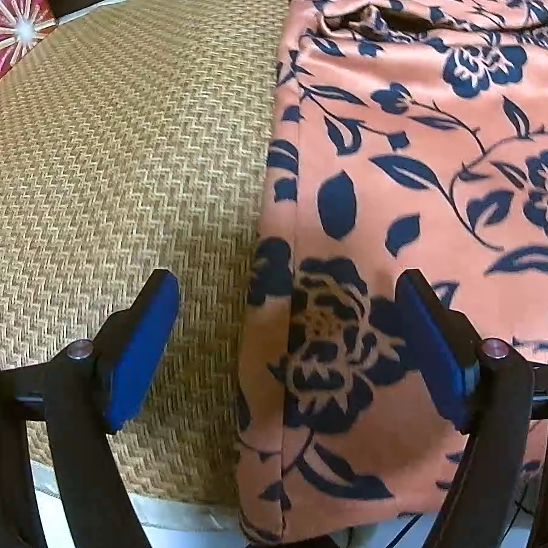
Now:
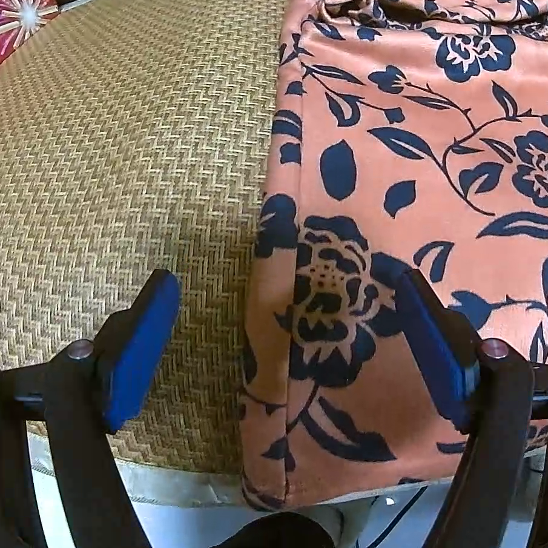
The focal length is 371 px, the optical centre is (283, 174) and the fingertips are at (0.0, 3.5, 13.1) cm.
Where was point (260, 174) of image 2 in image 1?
[254, 209]
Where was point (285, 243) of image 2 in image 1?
[279, 290]
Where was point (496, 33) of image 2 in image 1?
[506, 42]
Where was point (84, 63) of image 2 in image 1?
[79, 83]
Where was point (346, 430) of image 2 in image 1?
[342, 473]
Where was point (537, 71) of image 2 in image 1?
out of view
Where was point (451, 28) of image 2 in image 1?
[458, 38]
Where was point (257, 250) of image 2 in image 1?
[249, 299]
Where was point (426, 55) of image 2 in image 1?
[432, 70]
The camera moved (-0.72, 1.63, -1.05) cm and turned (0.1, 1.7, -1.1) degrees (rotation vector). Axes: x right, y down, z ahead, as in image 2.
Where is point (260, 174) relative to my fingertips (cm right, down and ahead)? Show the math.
In image 1: (254, 209)
Lens distortion: small
Corrected for the turn = (254, 209) rotated by (-0.1, -1.7, 1.1) degrees = (242, 209)
Parallax in y = 209 - 174 = 35 px
Pixels from centre = 209 - 174 = 35 px
Depth = (focal length * move down - pixels from centre * move ahead) / parallax = (371 * 1.63 - 35 * (-1.05)) / 35 = (604.73 - (-36.75)) / 35 = 641.48 / 35 = 18.3 cm
Right of the camera = (x - centre x) * depth / focal length = (260 - 283) * 18.3 / 371 = -1.1 cm
Down from the camera = (y - centre y) * depth / focal length = (174 - 174) * 18.3 / 371 = 0.0 cm
From the fingertips = (right, down, depth) - fingertips = (-1.1, 0.0, 18.3) - (0.0, 3.5, 13.1) = (-1.1, -3.5, 5.2) cm
Would the fingertips close on that exact spot? no
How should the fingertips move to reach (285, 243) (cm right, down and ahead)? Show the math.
In image 1: (279, 290)
Lens distortion: small
Corrected for the turn = (279, 290) rotated by (-0.1, -1.7, 1.1) degrees = (266, 291)
Parallax in y = 291 - 243 = 48 px
Pixels from centre = 291 - 174 = 117 px
Depth = (focal length * move down - pixels from centre * move ahead) / parallax = (371 * 1.63 - 117 * (-1.05)) / 48 = (604.73 - (-122.85)) / 48 = 727.58 / 48 = 15.2 cm
Right of the camera = (x - centre x) * depth / focal length = (285 - 283) * 15.2 / 371 = 0.1 cm
Down from the camera = (y - centre y) * depth / focal length = (243 - 174) * 15.2 / 371 = 2.8 cm
From the fingertips = (right, down, depth) - fingertips = (0.1, 2.8, 15.2) - (0.0, 3.5, 13.1) = (0.1, -0.7, 2.1) cm
Would the fingertips close on that exact spot? no
